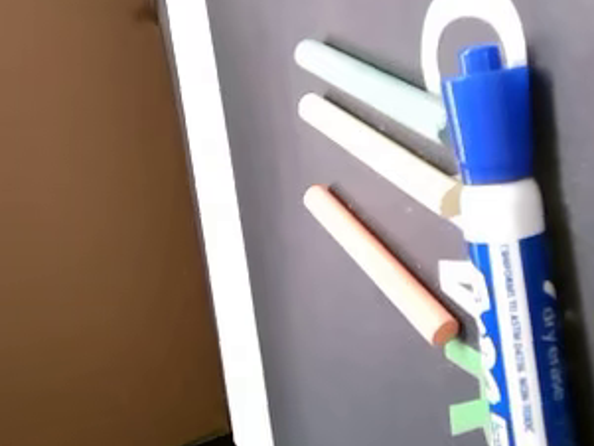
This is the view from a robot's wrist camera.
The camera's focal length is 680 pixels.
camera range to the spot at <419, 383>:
214 millimeters.
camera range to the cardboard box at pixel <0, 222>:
479 millimeters.
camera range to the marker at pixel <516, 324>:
137 millimeters.
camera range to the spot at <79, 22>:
465 millimeters.
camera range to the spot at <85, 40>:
470 millimeters.
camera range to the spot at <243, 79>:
295 millimeters.
